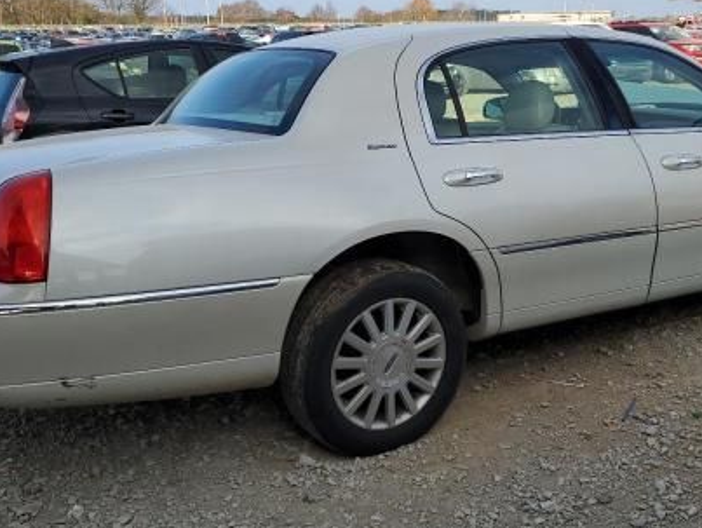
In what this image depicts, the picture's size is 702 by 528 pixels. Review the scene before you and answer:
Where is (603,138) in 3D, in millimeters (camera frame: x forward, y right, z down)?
(4047, 1092, -542)

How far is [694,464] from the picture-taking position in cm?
344

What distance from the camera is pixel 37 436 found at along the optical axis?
3.91 m

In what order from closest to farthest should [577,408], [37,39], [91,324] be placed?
[91,324], [577,408], [37,39]

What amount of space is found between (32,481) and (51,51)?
558 cm

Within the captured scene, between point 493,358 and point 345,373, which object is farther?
point 493,358

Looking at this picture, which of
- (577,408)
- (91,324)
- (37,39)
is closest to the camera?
(91,324)

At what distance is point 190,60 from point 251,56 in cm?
437

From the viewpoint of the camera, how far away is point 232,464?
3.62 m

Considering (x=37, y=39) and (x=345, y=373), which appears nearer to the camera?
(x=345, y=373)

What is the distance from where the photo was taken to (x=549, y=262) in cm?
383

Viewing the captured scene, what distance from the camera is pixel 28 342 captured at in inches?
121

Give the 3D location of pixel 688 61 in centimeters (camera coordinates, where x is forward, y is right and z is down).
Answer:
(457, 166, -99)

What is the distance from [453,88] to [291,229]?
3.32 ft

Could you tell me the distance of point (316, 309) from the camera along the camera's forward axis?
3383mm

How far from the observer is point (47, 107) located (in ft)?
26.0

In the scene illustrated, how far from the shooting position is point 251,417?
158 inches

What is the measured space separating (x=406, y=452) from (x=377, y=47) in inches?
62.8

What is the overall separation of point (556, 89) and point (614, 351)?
4.33ft

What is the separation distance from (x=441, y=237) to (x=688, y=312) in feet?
6.60

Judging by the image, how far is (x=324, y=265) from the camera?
3423 millimetres

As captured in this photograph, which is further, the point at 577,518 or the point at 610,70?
the point at 610,70

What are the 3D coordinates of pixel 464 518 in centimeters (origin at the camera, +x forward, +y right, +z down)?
(317, 38, 84)
